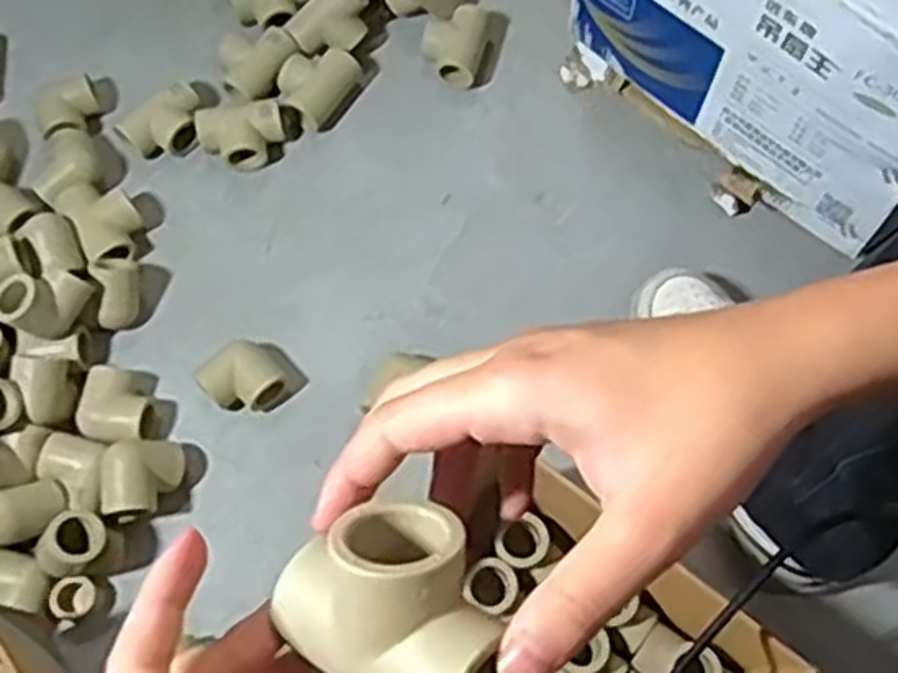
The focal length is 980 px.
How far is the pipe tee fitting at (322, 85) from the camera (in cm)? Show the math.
Edge pixels: (278, 81), (365, 81)
True size ≈ 7.2 cm
Apparent size = 365 - 278 = 87 px
Distance = focal length * true size / apparent size = 980 * 7.2 / 87 = 81.1 cm
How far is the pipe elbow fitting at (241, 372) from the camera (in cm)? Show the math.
Edge pixels: (196, 377), (287, 377)
True size ≈ 6.5 cm
Apparent size = 287 - 196 = 91 px
Distance = focal length * true size / apparent size = 980 * 6.5 / 91 = 70.0 cm
